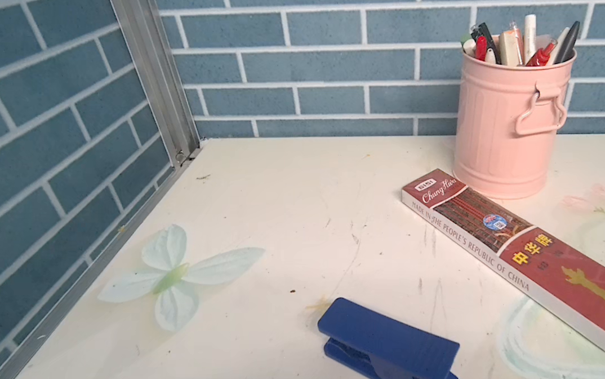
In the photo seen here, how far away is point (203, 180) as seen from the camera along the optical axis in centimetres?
43.0

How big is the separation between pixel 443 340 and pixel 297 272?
5.21 inches

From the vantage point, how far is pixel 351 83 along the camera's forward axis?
1.532ft

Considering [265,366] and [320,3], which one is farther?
[320,3]

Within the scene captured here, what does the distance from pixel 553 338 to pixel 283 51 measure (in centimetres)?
39.6

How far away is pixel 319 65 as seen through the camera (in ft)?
1.529

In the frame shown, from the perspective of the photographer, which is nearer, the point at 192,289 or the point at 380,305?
the point at 380,305

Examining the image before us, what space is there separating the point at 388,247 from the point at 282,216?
0.347 ft

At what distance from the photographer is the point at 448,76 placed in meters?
0.429

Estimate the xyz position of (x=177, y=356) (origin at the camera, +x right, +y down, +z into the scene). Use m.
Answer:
(-0.075, 0.099, 0.263)

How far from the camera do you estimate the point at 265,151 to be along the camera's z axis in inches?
18.22

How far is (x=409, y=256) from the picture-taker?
0.291 metres

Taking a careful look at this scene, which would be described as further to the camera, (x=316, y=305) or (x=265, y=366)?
(x=316, y=305)

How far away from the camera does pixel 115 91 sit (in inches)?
18.19

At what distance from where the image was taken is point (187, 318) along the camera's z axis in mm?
286

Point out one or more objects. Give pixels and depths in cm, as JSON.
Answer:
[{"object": "blue clip", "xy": [386, 353], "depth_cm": 20.0}]

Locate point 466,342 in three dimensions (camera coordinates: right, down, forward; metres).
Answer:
(0.105, 0.092, 0.225)

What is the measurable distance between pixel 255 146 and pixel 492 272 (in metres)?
0.305
